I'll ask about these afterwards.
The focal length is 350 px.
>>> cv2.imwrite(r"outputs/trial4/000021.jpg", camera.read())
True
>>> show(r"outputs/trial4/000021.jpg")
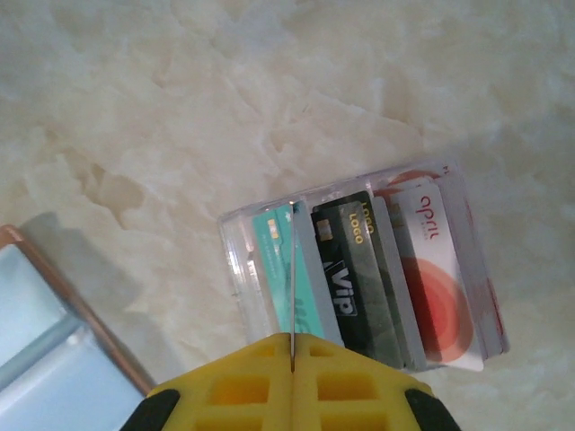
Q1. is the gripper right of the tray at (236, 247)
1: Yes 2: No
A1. 1: Yes

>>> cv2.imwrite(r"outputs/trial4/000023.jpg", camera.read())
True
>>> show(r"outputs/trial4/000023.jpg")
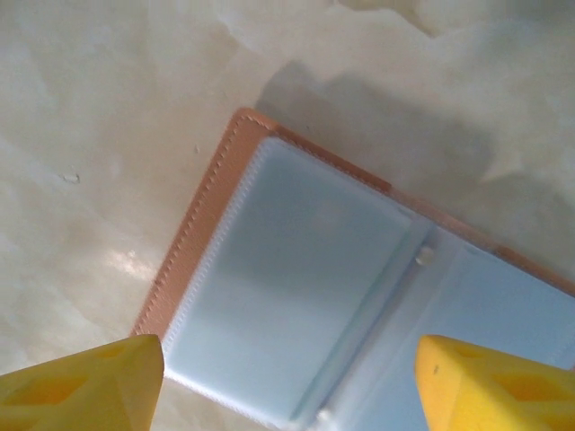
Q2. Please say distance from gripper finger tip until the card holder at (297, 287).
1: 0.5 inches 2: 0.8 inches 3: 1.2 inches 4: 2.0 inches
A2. 3: 1.2 inches

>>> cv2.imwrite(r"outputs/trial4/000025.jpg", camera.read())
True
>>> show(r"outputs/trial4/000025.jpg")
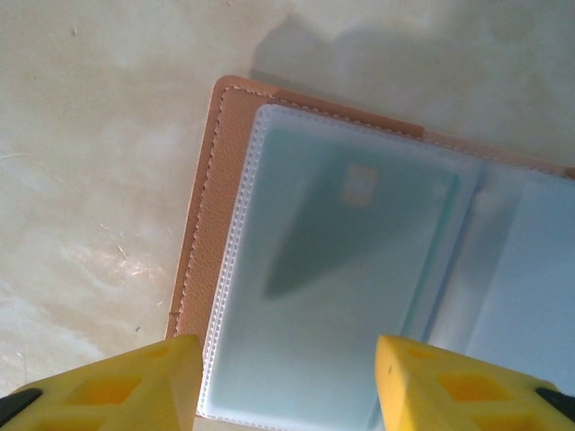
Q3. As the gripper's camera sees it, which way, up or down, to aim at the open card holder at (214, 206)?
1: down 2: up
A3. 2: up

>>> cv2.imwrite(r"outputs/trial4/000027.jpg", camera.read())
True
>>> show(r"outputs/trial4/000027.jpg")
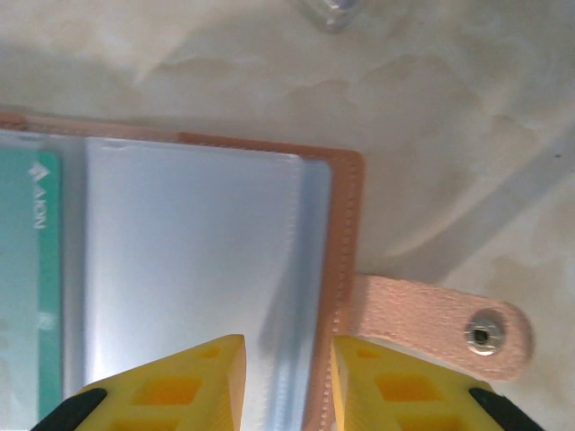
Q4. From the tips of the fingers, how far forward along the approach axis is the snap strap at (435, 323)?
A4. 0.6 inches

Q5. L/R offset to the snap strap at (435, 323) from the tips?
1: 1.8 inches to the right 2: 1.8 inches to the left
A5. 1: 1.8 inches to the right

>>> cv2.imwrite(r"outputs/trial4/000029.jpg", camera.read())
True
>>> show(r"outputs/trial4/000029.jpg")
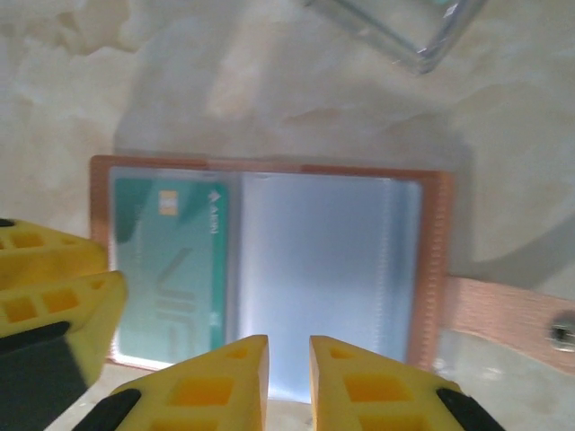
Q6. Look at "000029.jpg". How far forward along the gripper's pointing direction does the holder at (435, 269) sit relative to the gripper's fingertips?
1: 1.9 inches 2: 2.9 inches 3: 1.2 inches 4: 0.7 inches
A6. 1: 1.9 inches

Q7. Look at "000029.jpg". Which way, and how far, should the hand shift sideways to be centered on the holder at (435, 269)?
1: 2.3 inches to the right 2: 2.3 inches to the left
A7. 1: 2.3 inches to the right

